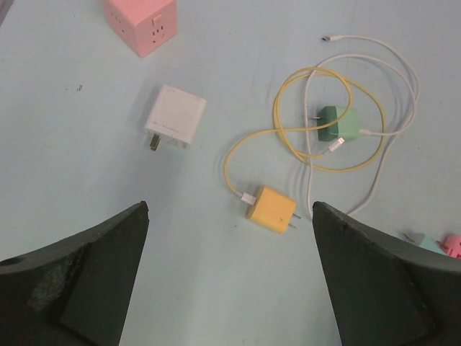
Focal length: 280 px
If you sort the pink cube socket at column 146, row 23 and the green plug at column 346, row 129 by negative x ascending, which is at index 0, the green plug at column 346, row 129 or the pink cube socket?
the green plug
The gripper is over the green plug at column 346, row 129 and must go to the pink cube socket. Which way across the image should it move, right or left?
left
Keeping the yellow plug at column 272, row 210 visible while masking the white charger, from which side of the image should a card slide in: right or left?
left
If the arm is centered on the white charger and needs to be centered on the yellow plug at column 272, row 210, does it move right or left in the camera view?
right
